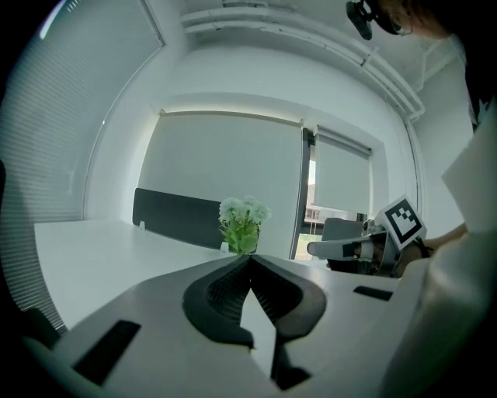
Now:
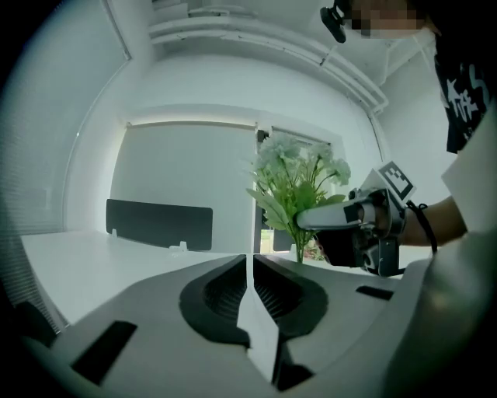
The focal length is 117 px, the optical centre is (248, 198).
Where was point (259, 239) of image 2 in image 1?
[296, 243]
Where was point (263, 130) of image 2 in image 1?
[307, 129]
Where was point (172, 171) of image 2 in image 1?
[211, 163]
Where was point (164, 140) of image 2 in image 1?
[201, 129]
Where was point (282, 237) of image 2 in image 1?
hidden
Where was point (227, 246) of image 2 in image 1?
[266, 247]
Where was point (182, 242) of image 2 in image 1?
[223, 243]
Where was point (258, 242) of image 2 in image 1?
[296, 245]
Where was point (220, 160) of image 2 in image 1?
[264, 156]
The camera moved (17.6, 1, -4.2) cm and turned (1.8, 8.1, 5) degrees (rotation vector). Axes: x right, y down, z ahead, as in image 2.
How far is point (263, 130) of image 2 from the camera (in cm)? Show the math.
Match in image 1: (307, 129)
Lens distortion: too large to triangulate
Depth ≈ 99.4 cm
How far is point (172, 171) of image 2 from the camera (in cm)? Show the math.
Match in image 1: (211, 163)
Lens distortion: too large to triangulate
Depth ≈ 74.5 cm
